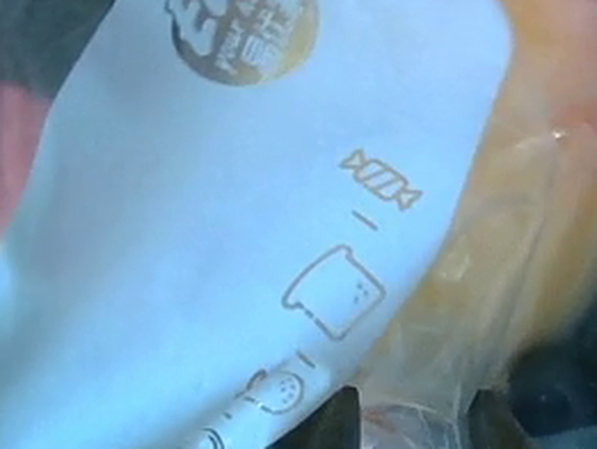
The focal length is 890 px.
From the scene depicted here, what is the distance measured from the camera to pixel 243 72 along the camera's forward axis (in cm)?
12.0

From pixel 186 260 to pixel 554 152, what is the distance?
0.06m

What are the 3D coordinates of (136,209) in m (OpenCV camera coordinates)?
(-0.021, -0.002, 0.123)

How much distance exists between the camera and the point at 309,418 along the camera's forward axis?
0.416ft

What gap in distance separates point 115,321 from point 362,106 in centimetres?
4.4

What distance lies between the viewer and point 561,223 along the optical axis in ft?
0.47

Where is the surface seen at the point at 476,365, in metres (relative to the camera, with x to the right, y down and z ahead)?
(0.031, 0.024, 0.149)

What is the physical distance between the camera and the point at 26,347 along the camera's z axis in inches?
5.06

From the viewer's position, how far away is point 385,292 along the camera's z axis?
0.12 m

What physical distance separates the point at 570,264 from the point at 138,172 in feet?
0.23

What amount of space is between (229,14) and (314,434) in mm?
56

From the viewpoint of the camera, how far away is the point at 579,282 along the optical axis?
0.15m

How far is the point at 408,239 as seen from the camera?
0.12 m

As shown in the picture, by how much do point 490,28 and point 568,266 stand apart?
4.5 cm

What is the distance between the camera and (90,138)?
122 millimetres

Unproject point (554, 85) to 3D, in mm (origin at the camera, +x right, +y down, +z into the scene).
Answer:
(41, -22, 139)

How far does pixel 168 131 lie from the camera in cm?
12.1
